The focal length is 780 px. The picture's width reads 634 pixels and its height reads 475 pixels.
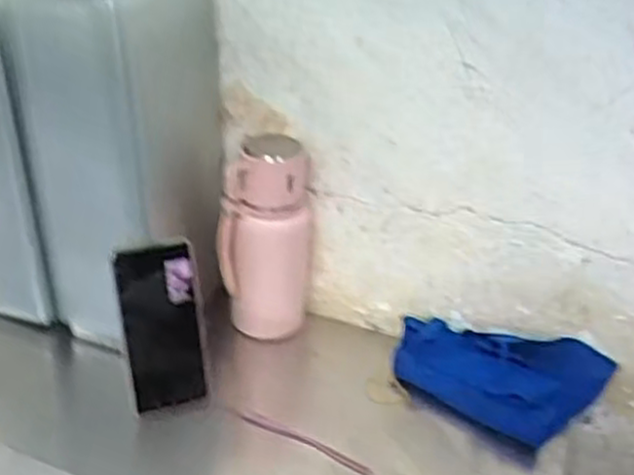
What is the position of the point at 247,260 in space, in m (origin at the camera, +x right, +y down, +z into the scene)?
(-0.069, 0.023, 0.773)

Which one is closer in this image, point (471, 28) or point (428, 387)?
point (471, 28)

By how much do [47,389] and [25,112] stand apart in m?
0.284

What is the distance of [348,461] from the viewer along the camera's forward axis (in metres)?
0.699

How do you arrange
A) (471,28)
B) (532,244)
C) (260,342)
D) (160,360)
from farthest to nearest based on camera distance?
1. (160,360)
2. (260,342)
3. (532,244)
4. (471,28)

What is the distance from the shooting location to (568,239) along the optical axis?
2.359 feet

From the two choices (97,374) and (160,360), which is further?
(160,360)

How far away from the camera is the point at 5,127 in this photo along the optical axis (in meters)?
0.742

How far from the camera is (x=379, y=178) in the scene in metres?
0.751

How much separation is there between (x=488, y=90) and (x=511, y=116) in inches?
1.17

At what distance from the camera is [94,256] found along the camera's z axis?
778 millimetres

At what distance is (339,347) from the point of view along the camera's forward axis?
2.712 feet

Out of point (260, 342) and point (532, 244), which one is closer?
point (532, 244)

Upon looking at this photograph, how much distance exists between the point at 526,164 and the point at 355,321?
0.265m

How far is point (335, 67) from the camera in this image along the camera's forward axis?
0.713 metres

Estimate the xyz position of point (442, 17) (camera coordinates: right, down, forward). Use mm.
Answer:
(103, -182, 644)

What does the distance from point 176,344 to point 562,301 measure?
532 mm

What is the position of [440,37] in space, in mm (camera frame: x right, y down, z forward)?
(104, -169, 662)

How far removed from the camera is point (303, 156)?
73.2cm

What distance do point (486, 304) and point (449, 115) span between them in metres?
0.203

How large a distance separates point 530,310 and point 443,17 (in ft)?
0.990

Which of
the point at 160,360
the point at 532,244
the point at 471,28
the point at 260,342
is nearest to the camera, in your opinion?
the point at 471,28

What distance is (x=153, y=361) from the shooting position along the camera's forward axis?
107.1cm
